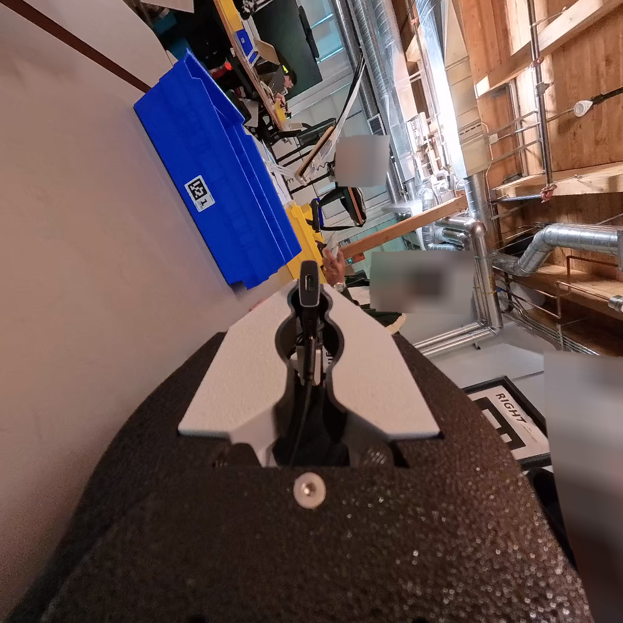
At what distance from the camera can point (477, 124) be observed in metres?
3.005

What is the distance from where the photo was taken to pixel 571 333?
3052 mm

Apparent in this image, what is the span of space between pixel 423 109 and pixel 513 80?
2.113m

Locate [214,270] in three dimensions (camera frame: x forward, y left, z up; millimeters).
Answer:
(390, 144, 61)

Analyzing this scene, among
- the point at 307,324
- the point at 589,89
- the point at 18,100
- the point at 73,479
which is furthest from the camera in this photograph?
the point at 589,89

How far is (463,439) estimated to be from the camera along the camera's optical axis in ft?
0.206

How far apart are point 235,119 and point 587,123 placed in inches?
144.73

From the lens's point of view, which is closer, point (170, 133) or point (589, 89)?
point (170, 133)

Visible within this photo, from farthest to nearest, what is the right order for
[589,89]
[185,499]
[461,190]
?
[461,190] → [589,89] → [185,499]

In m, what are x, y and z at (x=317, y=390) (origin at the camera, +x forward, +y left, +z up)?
(0.381, -0.009, -0.115)

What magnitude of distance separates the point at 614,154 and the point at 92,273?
152.52 inches

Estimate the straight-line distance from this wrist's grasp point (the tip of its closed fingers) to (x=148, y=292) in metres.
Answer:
0.187

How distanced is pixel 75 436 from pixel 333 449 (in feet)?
1.043

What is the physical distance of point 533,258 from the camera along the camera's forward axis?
269.3 centimetres

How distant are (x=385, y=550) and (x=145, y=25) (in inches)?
31.28

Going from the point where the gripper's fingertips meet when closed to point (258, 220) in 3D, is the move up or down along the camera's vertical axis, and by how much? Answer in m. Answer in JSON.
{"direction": "up", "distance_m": 0.113}

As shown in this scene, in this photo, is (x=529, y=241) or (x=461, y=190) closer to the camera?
(x=529, y=241)

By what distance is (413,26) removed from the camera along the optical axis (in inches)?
149.83

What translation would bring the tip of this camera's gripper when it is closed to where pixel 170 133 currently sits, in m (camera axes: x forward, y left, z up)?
(0.197, 0.188, 0.224)

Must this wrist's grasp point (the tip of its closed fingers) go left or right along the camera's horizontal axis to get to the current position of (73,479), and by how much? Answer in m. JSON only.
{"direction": "left", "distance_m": 0.135}

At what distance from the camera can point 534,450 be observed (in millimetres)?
590

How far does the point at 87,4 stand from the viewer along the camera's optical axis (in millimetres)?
337

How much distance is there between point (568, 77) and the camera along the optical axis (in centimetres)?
247.2

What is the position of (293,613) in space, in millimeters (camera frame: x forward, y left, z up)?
(37, 3, -43)

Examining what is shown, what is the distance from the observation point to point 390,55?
4524 mm

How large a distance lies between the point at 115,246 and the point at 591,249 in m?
3.106

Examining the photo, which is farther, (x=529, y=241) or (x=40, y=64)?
(x=529, y=241)
